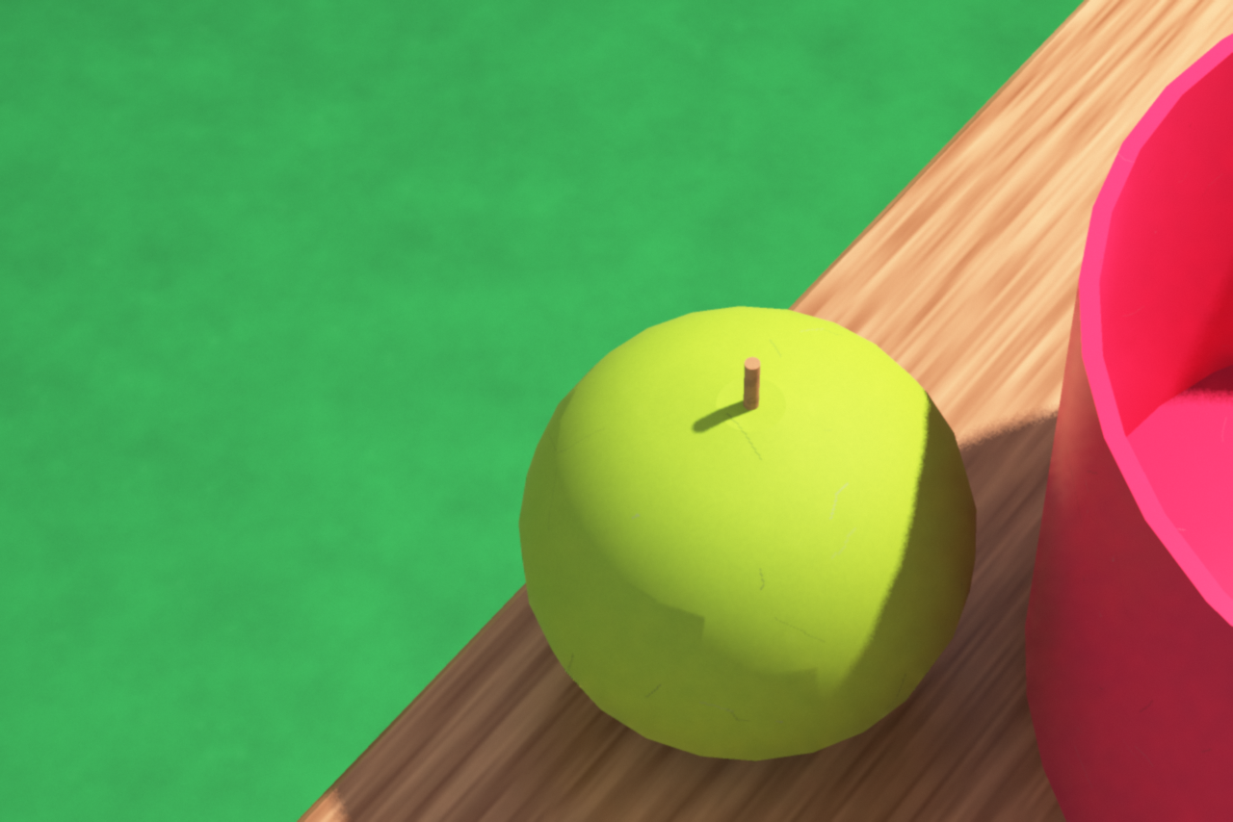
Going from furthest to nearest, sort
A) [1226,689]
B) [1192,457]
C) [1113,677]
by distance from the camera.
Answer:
[1192,457], [1113,677], [1226,689]

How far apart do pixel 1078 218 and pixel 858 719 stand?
0.149m

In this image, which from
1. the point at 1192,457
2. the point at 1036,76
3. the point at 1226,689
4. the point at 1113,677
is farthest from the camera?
the point at 1036,76

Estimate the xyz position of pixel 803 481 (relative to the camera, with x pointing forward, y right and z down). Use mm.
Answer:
(367, 29, 11)

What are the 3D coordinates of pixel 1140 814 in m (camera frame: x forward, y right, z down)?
(0.371, 0.081, 0.063)

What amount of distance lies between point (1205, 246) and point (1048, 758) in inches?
3.73

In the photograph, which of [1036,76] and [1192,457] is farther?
[1036,76]

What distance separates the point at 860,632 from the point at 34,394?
107.3cm

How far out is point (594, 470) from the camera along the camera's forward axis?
37.6 cm

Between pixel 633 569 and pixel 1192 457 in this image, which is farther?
pixel 1192 457

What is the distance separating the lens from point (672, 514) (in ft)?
1.204

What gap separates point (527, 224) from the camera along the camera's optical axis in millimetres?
1447

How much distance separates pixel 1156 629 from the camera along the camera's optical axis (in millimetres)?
339

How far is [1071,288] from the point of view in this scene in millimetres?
478

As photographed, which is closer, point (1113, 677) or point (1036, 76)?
point (1113, 677)

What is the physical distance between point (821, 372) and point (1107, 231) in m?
0.050

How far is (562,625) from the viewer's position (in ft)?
1.258

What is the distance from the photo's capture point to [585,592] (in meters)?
0.376

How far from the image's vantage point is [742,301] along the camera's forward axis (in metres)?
1.405

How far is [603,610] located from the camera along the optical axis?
37.4cm

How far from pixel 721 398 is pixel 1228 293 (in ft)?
0.389

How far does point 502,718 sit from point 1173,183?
14.7 cm

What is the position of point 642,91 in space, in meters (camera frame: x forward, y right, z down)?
(1.514, 0.016, -0.202)
